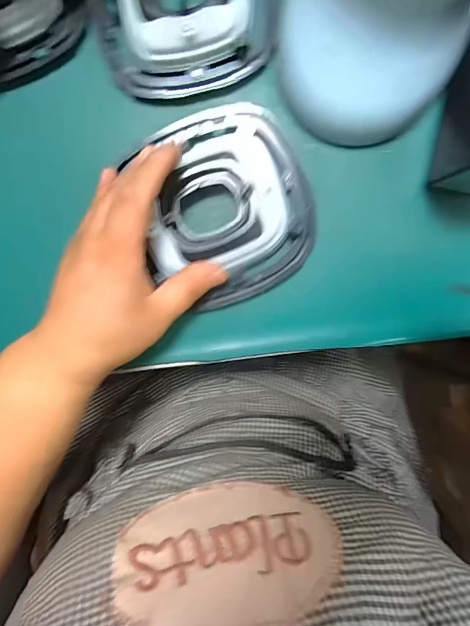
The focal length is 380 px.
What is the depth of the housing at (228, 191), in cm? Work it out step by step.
Edges: (230, 103), (230, 305)
Actual size: about 14.2 cm
Size in the image = 305 - 103 = 202 px
Distance = focal length * actual size / size in the image = 380 * 14.2 / 202 = 26.7 cm
